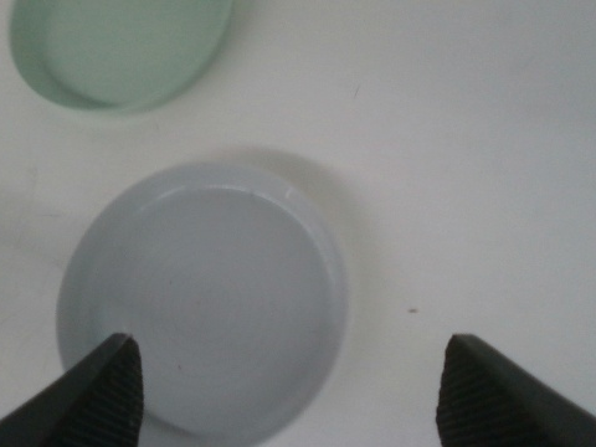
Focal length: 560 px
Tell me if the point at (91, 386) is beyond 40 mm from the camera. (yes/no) yes
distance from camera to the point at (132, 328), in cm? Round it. The camera is 36 cm from the point at (132, 328).
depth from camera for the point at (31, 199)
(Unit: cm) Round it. 41 cm from the camera.
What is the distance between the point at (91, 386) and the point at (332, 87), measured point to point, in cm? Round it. 33 cm
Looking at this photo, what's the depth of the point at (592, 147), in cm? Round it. About 35 cm.
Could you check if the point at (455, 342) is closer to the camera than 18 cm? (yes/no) yes
